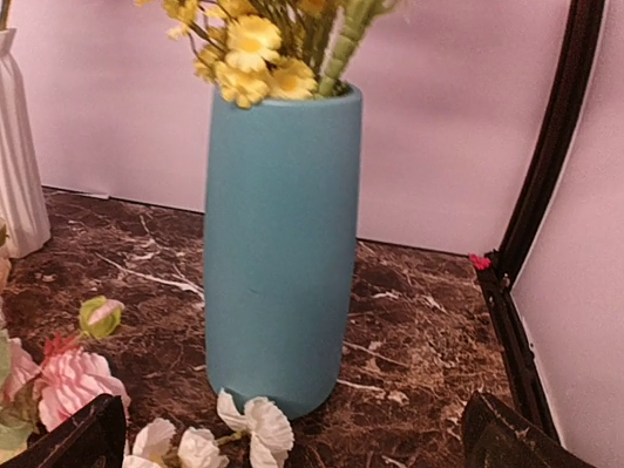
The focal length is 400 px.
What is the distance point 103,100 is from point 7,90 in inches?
6.57

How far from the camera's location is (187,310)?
345 millimetres

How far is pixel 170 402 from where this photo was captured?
0.859 feet

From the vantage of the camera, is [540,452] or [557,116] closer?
[540,452]

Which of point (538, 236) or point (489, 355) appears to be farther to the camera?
point (538, 236)

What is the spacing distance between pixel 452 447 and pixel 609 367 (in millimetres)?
157

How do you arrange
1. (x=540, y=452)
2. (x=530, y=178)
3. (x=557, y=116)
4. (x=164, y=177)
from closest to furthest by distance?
(x=540, y=452), (x=557, y=116), (x=530, y=178), (x=164, y=177)

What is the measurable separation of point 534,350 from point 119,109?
0.58 meters

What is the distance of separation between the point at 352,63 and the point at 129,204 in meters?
0.33

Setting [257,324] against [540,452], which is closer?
[540,452]

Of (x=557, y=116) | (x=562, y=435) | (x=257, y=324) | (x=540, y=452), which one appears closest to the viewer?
(x=540, y=452)

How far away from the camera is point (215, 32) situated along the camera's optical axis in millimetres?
152

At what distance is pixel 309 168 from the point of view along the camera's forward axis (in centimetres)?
17.1

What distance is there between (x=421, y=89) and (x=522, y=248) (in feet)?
0.78

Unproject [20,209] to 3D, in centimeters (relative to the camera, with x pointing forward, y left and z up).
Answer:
(34.5, 30.6, 2.3)

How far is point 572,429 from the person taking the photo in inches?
11.43

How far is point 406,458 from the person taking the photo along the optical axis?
0.808ft

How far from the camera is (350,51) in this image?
5.80 inches

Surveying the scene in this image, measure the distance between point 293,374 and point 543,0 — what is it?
435 mm

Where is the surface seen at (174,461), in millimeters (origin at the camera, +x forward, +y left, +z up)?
(196, 77, -132)

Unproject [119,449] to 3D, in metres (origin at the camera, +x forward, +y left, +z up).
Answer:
(0.087, 0.050, -0.058)

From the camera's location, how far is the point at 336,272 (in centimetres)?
20.8

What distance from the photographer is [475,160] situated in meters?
0.44
